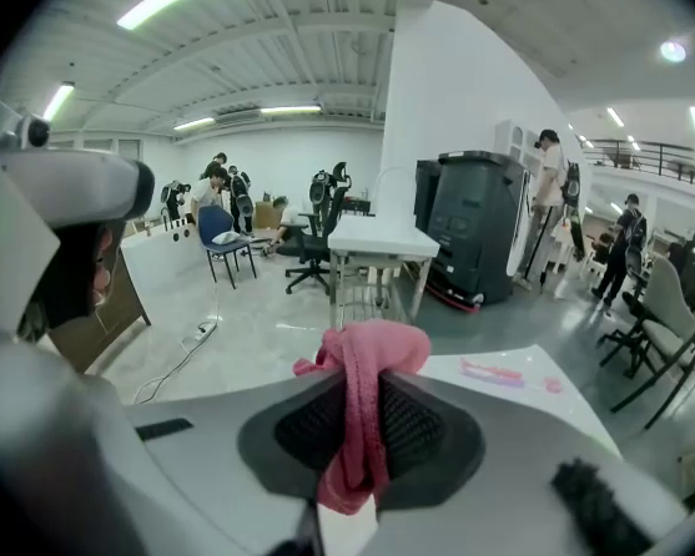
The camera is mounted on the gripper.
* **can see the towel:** true
